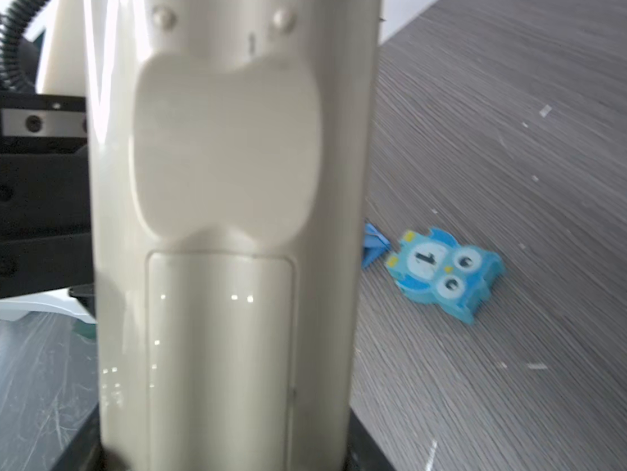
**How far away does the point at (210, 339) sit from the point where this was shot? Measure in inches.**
2.4

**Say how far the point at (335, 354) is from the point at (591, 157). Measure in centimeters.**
33.9

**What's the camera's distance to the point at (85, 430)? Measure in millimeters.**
73

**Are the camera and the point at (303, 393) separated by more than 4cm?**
yes

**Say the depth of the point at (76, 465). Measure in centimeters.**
6.5

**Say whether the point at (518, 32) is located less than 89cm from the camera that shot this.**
yes

